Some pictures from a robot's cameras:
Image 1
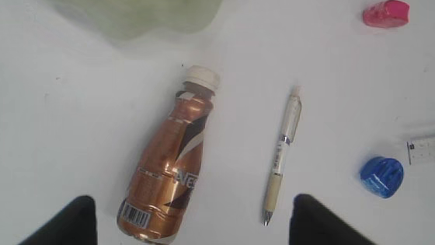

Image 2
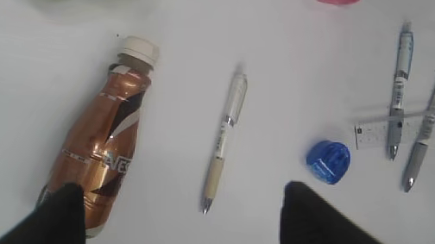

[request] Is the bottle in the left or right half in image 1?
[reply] left
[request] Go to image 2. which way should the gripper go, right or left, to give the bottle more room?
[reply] right
